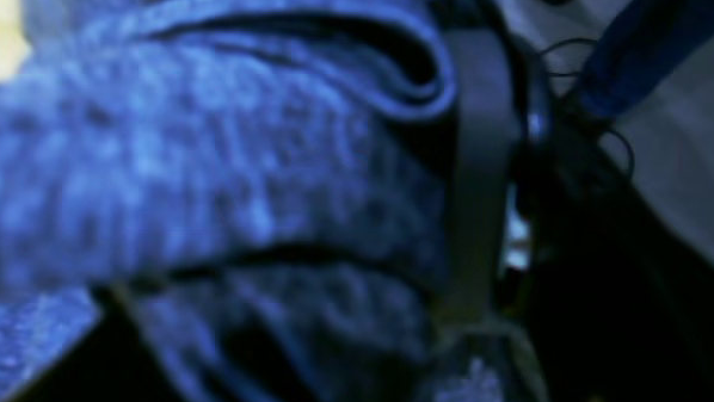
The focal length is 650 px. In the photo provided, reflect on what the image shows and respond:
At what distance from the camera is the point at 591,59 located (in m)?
1.141

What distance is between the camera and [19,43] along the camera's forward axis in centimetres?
23.2

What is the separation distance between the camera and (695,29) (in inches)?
34.93

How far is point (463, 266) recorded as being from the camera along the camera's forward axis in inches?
3.69

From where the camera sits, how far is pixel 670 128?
127.8 cm
